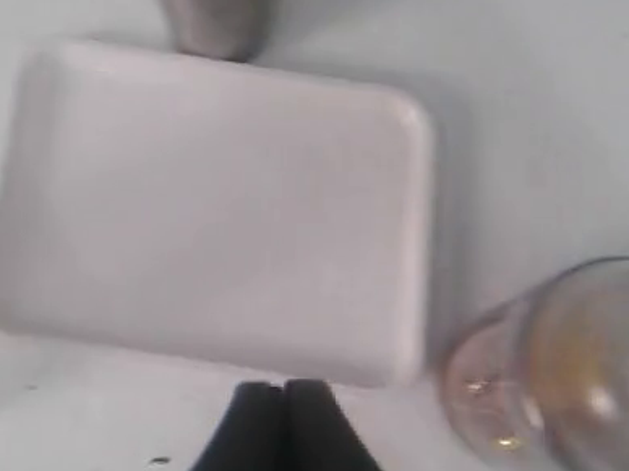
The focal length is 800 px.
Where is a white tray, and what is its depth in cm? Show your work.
Position in the image: (208, 209)
Edge pixels: (5, 179), (426, 245)
Span in the image = √((426 - 5)² + (245 - 179)²) = 426 px
Real span ≈ 23.9 cm
Depth = focal length · real span / span in the image = 800 · 23.9 / 426 = 44.9 cm
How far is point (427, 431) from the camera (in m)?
0.422
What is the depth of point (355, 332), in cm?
43.3
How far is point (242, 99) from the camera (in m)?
0.468
